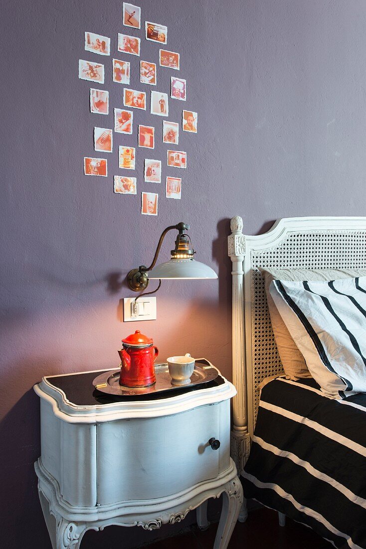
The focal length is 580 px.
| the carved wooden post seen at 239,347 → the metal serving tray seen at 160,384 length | 0.5 meters. |
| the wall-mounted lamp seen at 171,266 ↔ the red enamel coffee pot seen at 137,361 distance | 0.3 meters. |
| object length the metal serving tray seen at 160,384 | 0.4 meters. |
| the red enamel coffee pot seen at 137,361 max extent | 0.2 meters. |
